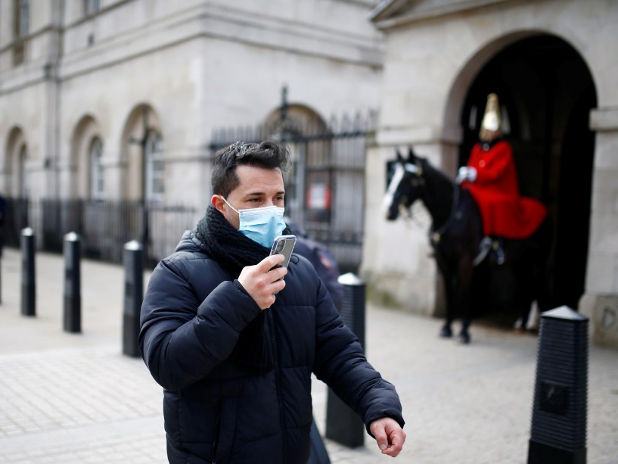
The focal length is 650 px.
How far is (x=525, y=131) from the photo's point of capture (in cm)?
1112

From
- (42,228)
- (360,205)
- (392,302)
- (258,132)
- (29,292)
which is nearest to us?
(29,292)

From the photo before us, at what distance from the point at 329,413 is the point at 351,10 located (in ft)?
47.6

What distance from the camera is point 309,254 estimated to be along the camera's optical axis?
4.18 meters

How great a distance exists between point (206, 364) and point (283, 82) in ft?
47.5

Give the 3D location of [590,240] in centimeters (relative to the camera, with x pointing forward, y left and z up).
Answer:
(818, -350, -10)

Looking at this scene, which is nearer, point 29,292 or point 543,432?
point 543,432

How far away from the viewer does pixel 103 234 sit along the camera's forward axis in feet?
56.9

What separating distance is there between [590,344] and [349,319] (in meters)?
4.59

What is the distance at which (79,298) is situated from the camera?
311 inches

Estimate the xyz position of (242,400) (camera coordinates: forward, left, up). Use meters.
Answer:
(2.19, 0.22, -0.57)

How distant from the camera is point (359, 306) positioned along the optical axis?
4.85m

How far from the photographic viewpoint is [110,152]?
17529 millimetres

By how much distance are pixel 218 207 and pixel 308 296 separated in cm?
48

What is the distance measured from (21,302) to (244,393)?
779cm

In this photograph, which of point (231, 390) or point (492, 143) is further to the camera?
point (492, 143)

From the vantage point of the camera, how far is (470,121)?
35.0ft

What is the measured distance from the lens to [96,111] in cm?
1826

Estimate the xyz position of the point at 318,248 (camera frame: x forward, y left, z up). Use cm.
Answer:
(436, -6, -11)

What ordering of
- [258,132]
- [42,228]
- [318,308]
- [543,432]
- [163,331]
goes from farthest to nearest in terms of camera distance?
[42,228] → [258,132] → [543,432] → [318,308] → [163,331]

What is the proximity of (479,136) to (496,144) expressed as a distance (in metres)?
1.01

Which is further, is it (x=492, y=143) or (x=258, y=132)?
(x=258, y=132)

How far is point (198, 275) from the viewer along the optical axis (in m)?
2.25
